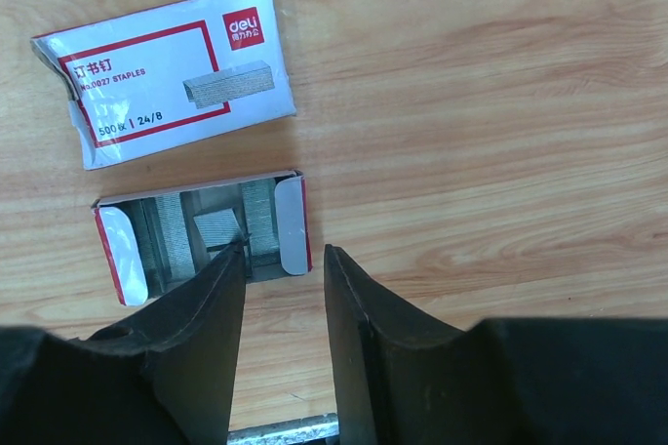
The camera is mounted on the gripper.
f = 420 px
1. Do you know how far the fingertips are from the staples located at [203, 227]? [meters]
about 0.026 meters
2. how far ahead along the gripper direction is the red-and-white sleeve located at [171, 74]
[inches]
about 1.0 inches
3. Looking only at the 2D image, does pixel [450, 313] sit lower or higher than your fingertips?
lower
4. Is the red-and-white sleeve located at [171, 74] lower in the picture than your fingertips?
no
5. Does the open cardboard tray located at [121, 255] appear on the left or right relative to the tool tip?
left
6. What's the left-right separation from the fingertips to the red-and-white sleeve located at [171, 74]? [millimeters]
28 millimeters left
